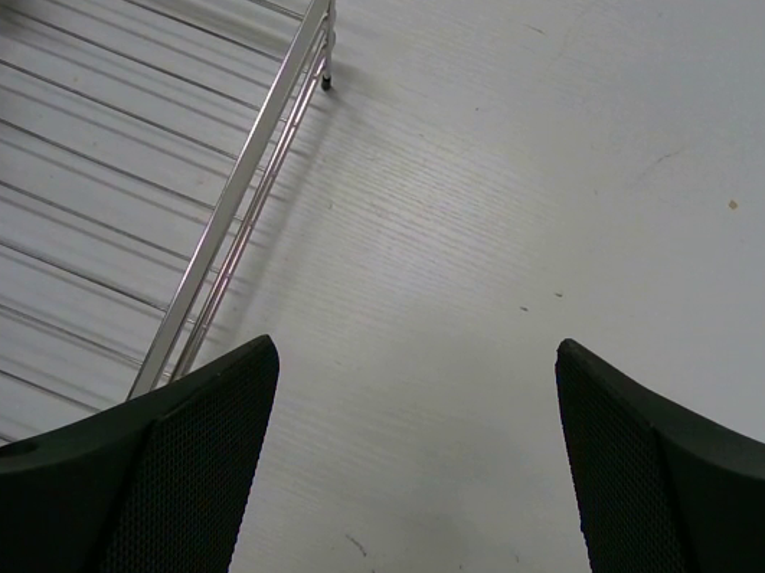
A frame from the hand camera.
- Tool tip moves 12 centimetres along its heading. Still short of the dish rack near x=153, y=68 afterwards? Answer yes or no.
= Yes
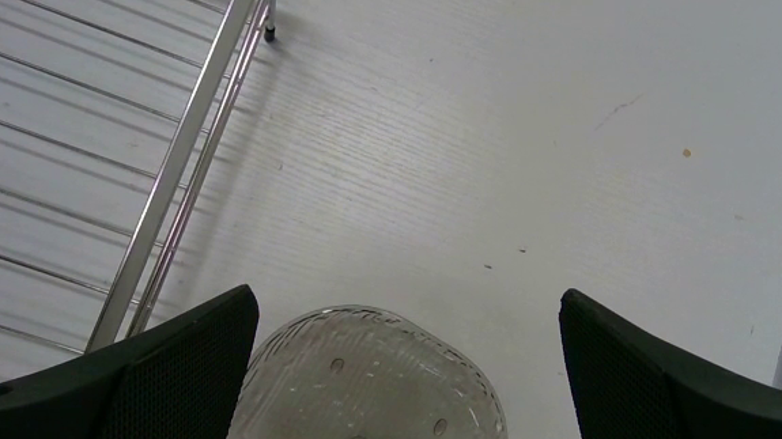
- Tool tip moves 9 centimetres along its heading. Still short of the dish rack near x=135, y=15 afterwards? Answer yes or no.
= Yes
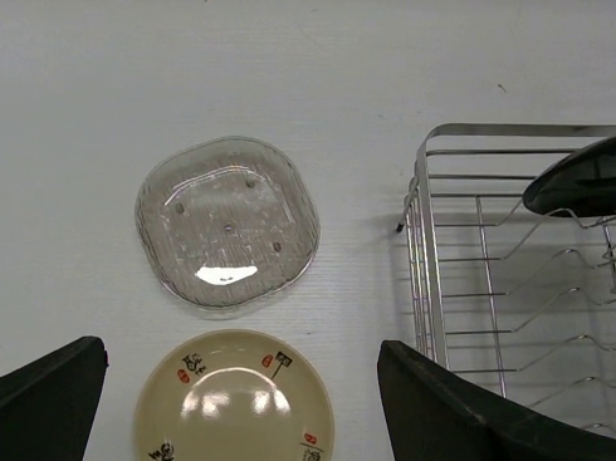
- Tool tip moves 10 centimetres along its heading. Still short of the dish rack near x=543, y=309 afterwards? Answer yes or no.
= Yes
